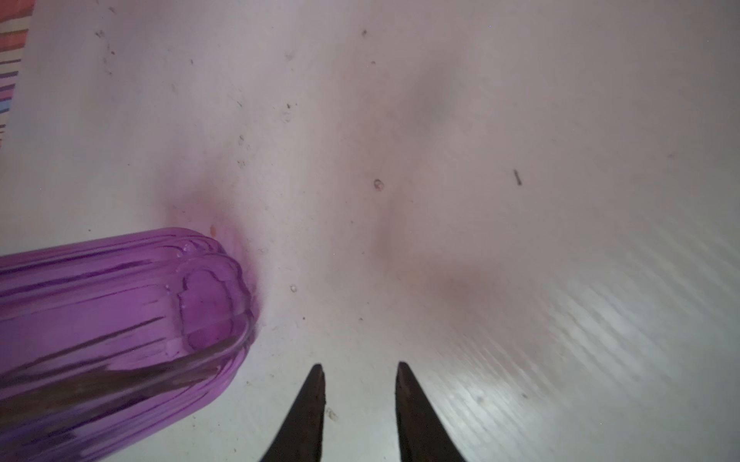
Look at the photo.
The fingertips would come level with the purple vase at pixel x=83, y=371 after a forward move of 1.1 cm.
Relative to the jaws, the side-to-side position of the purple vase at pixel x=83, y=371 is 11.2 cm left.
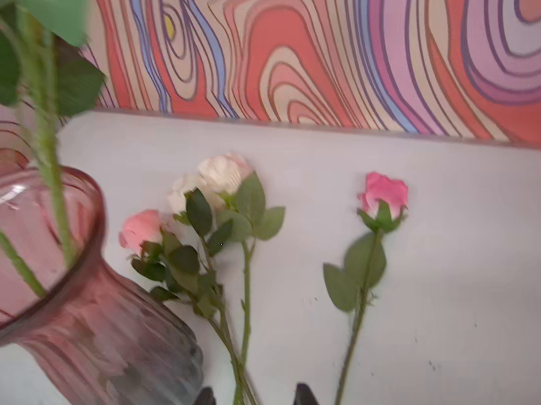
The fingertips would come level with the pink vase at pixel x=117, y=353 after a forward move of 8.5 cm.
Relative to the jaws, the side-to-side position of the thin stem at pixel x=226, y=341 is 1.8 cm left.
